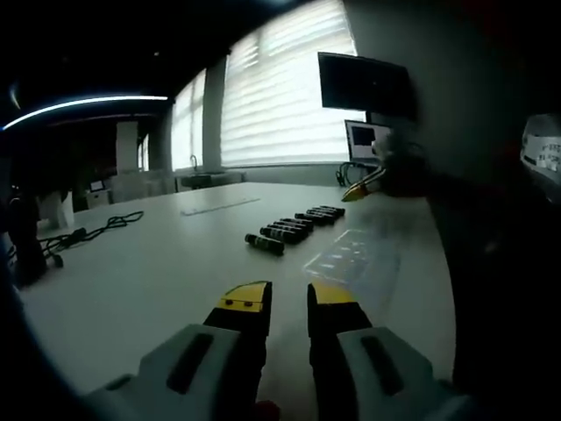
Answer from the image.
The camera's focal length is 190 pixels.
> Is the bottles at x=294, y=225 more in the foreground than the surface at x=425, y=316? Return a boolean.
False
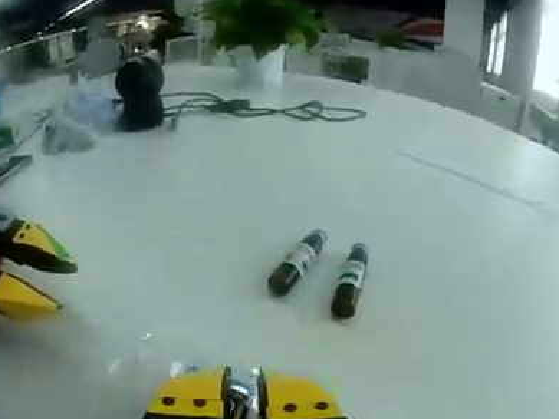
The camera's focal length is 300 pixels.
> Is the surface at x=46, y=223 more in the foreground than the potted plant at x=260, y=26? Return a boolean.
True
